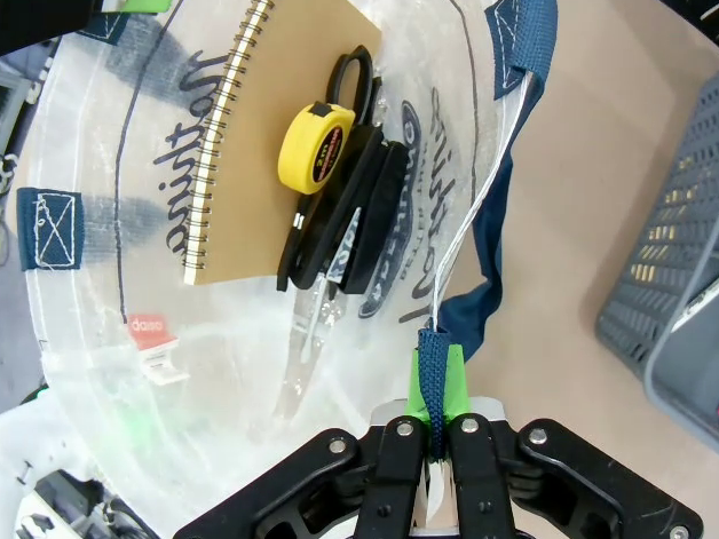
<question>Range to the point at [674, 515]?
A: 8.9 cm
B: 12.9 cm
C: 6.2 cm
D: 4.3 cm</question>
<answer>C</answer>
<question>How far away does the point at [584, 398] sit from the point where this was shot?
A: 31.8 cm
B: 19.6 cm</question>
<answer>A</answer>
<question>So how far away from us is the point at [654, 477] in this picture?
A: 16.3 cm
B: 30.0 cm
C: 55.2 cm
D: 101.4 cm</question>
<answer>B</answer>
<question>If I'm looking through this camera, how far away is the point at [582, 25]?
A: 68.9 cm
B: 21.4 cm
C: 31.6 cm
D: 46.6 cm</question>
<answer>C</answer>
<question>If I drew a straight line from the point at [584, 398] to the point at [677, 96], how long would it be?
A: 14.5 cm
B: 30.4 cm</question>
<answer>B</answer>
